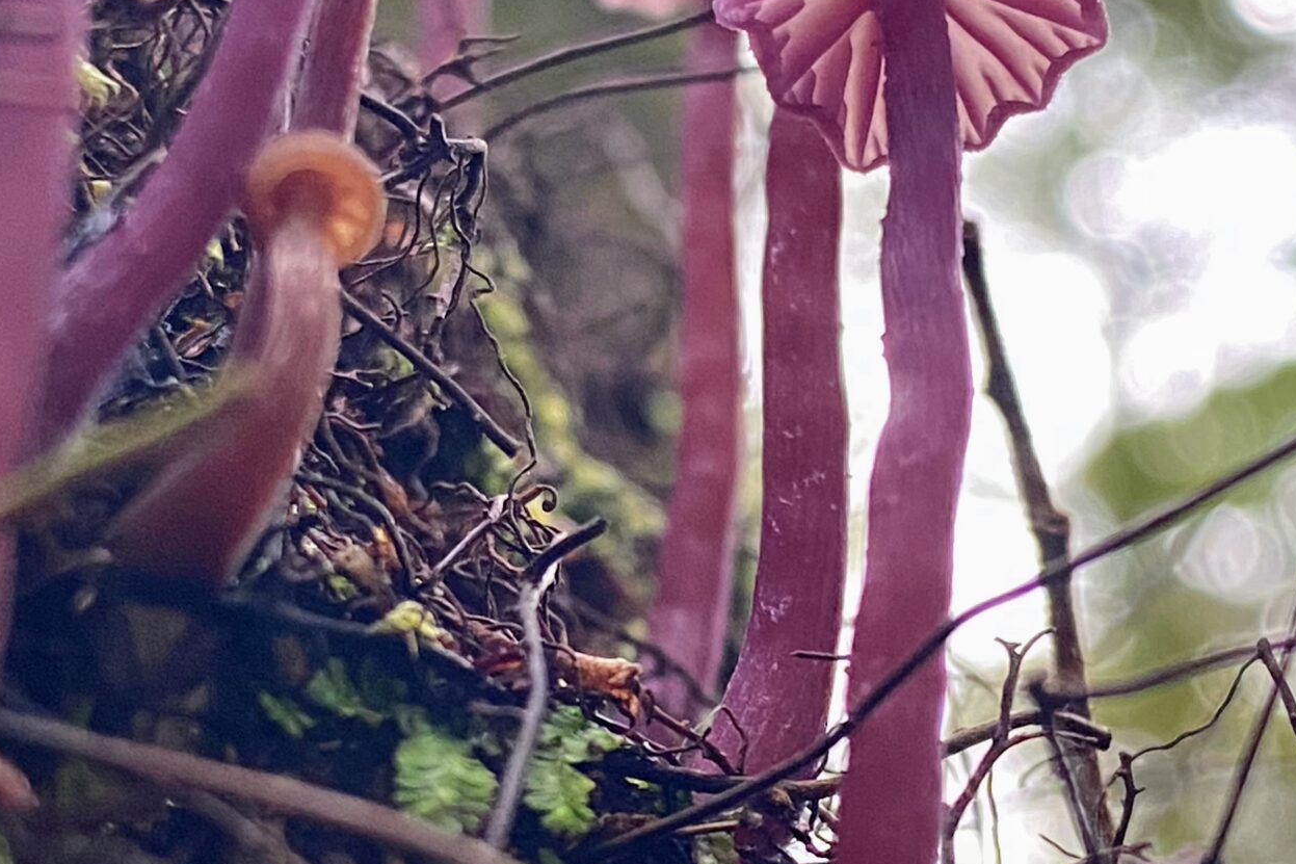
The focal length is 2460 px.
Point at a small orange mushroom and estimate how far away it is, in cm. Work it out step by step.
Location: (265, 363)
Edges: (185, 576), (345, 141)
Size in the image = sqrt((345 - 185)**2 + (576 - 141)**2) = 463 px
Actual size ~ 2.3 cm
Depth = focal length * actual size / size in the image = 2460 * 2.3 / 463 = 12.2 cm
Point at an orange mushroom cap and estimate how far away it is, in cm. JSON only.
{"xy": [318, 192], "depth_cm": 12.5}
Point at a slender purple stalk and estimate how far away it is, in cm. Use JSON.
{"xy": [893, 629], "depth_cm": 13.0}
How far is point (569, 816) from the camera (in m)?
0.131
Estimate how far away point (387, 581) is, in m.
0.139
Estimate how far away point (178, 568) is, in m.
0.124
